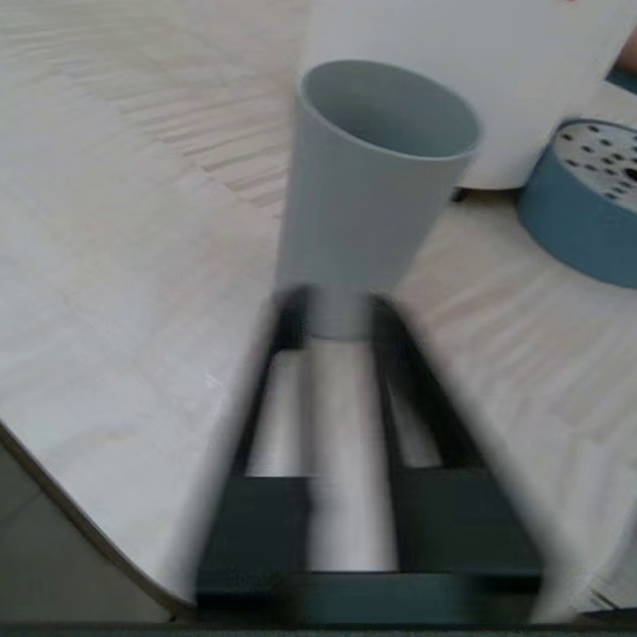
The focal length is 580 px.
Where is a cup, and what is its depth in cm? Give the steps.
Position in the image: (387, 129)
Opposite edges: (288, 192), (442, 211)
Apparent size = sqrt((442 - 288)**2 + (211 - 192)**2) = 155 px
Actual size ~ 6.9 cm
Distance from the camera = focal length * actual size / apparent size = 580 * 6.9 / 155 = 25.8 cm
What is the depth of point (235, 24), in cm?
57.5
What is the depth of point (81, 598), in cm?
83.4
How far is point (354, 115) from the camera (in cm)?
27.7
